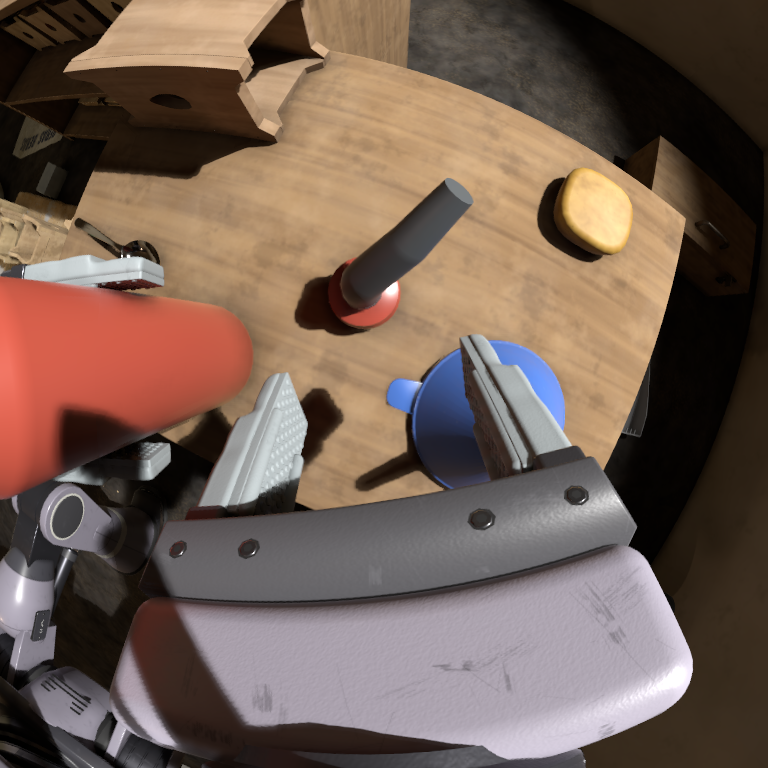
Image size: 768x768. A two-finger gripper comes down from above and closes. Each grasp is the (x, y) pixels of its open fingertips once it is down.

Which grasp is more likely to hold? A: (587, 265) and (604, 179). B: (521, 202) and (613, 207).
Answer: A

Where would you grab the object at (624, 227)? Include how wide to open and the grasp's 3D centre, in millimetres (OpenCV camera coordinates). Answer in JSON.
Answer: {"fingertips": [[542, 188], [629, 242]], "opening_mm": 84, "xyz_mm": [157, -129, 231]}

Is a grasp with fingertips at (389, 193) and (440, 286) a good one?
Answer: Yes

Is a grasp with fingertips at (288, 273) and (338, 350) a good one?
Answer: No

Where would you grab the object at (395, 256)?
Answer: [[368, 206], [444, 290]]

